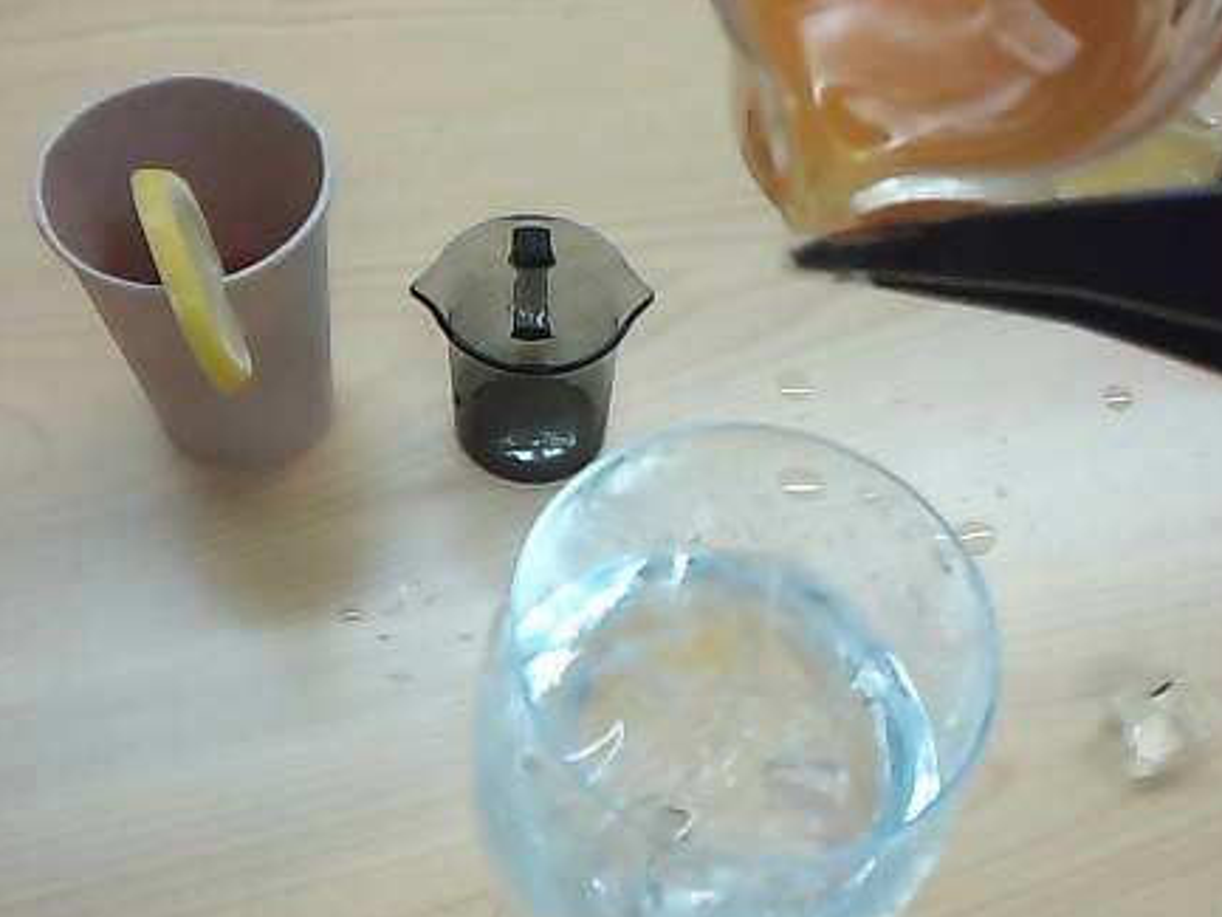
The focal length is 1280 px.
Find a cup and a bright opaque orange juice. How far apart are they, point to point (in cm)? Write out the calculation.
Cup: pixel (238, 142), depth ≈ 36.1 cm
Bright opaque orange juice: pixel (910, 63), depth ≈ 15.1 cm
Difference in the image plane ≈ 16.2 cm
Depth difference = 36.1 − 15.1 = 21.0 cm
Total distance = √(difference in the image plane² + depth difference²) = √(16.2² + 21.0²) = 26.5 cm
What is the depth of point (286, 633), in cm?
37.7
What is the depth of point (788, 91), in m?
0.15
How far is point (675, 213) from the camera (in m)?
0.47
